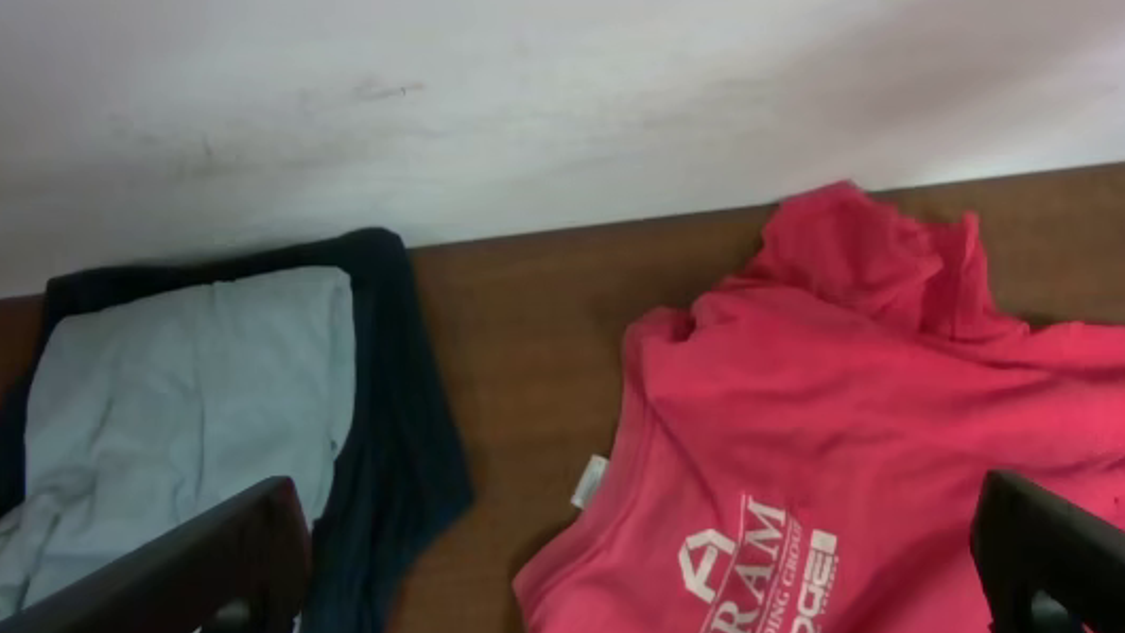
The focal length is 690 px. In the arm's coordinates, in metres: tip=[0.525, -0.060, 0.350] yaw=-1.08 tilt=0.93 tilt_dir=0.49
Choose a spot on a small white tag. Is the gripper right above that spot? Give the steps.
Small white tag: at (593, 474)
Spot straight below the gripper: (638, 596)
Offset right in the picture ~ -0.030 m
Offset up in the picture ~ 0.071 m
Picture right, in the arm's axes = (cos(yaw), sin(yaw)) = (cos(-1.08), sin(-1.08)) = (0.471, -0.882)
Picture up, in the arm's axes = (-sin(yaw), cos(yaw)) = (0.882, 0.471)
Move = offset right * picture right + offset up * picture up = -0.030 * (0.471, -0.882) + 0.071 * (0.882, 0.471) = (0.048, 0.060) m
Target = tip + move = (0.525, -0.060) + (0.048, 0.060) = (0.573, 0.000) m
Distance to move = sqrt(0.048**2 + 0.060**2) = 0.077 m
Lined up (within 0.02 m)? 0.077 >= 0.02, so no
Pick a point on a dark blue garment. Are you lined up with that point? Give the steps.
Dark blue garment: at (400, 498)
Spot straight below the gripper: (638, 596)
Offset right in the picture ~ -0.147 m
Offset up in the picture ~ 0.052 m
Picture right, in the arm's axes = (cos(yaw), sin(yaw)) = (cos(-1.08), sin(-1.08)) = (0.471, -0.882)
Picture up, in the arm's axes = (-sin(yaw), cos(yaw)) = (0.882, 0.471)
Move = offset right * picture right + offset up * picture up = -0.147 * (0.471, -0.882) + 0.052 * (0.882, 0.471) = (-0.023, 0.154) m
Target = tip + move = (0.525, -0.060) + (-0.023, 0.154) = (0.502, 0.094) m
Distance to move = sqrt((-0.023)**2 + 0.154**2) = 0.156 m
Lined up (within 0.02 m)? 0.156 >= 0.02, so no
